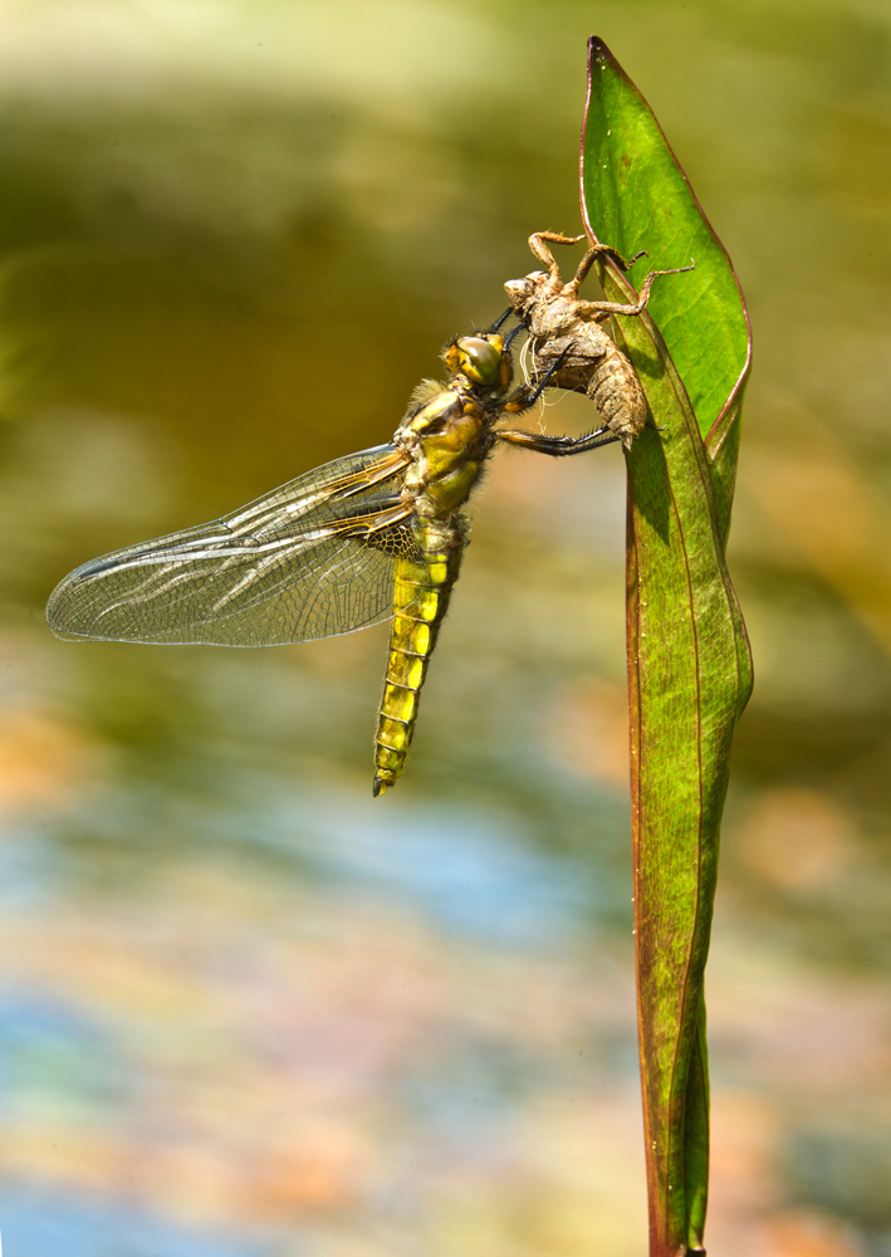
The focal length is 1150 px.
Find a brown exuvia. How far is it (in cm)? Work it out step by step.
Pixel: (582, 334)
Edge pixels: (534, 234), (630, 448)
Size in the image = √((630 - 534)² + (448 - 234)²) = 235 px
Actual size ≈ 2.2 cm
Depth = focal length × actual size / size in the image = 1150 × 2.2 / 235 = 10.8 cm
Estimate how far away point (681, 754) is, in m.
0.097
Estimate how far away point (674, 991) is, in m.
0.099
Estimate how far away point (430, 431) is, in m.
0.149
